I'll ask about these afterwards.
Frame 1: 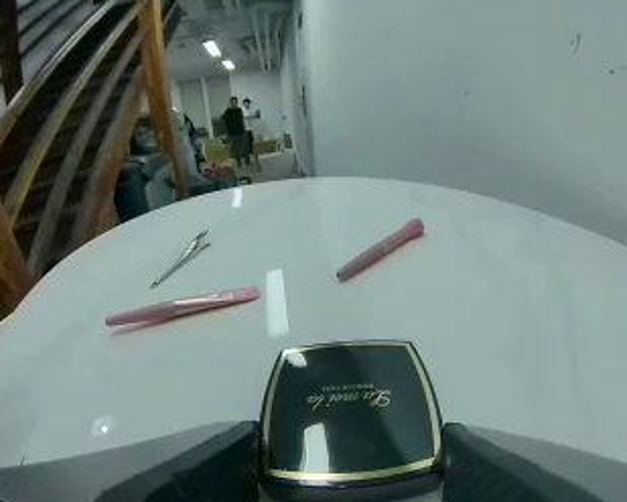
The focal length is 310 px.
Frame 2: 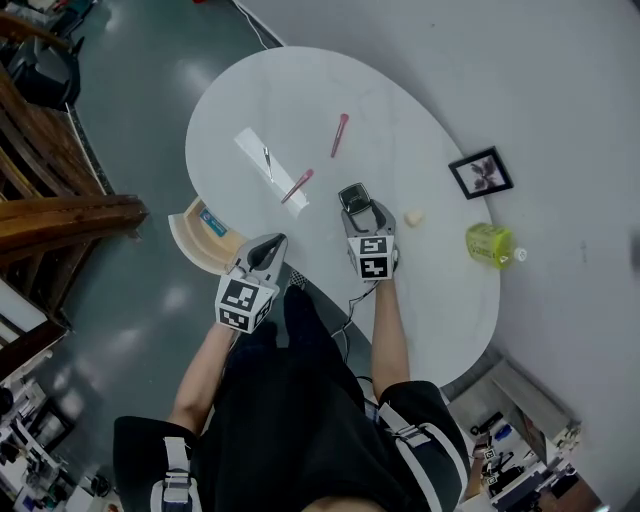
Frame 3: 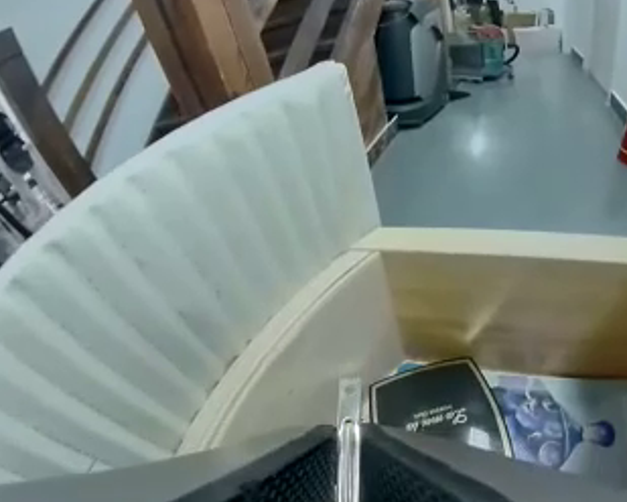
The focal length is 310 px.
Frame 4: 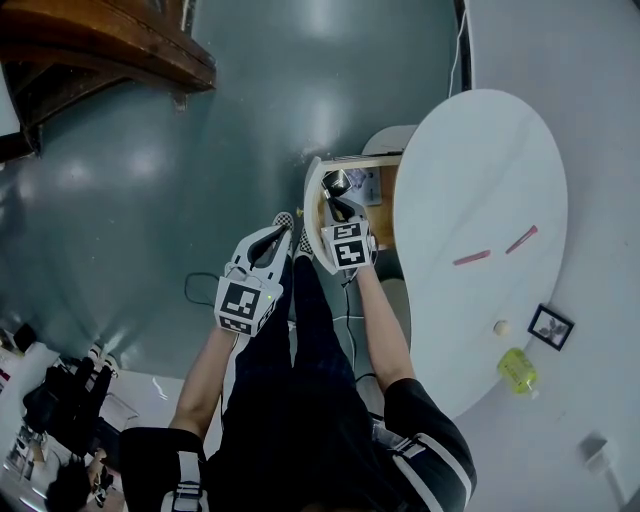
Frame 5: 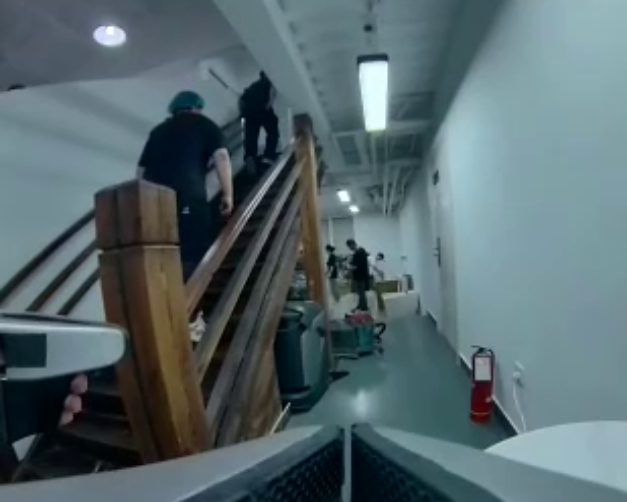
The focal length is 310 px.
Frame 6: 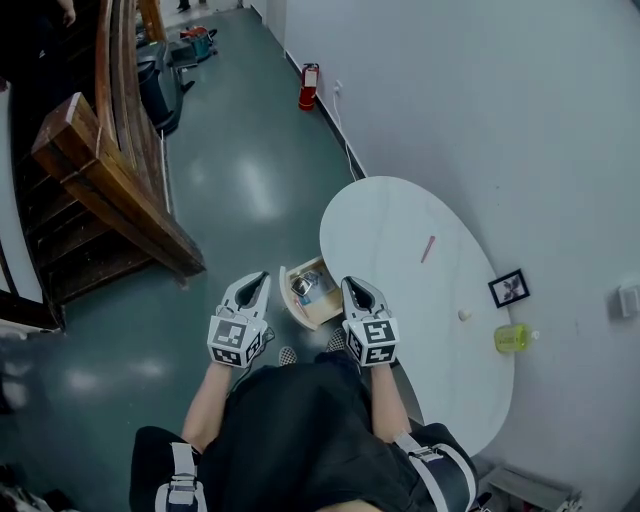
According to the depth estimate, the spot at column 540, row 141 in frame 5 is 1.00 meters from the camera.
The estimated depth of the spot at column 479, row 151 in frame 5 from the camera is 1.74 meters.
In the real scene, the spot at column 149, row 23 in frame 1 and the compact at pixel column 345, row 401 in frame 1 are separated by 3.04 meters, point to point.
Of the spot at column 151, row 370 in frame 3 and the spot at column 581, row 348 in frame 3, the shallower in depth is the spot at column 151, row 370 in frame 3.
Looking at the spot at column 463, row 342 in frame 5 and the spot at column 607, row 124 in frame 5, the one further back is the spot at column 463, row 342 in frame 5.
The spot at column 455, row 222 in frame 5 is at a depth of 2.51 meters.
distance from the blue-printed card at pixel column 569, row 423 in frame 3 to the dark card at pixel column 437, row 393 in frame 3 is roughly 0.08 meters
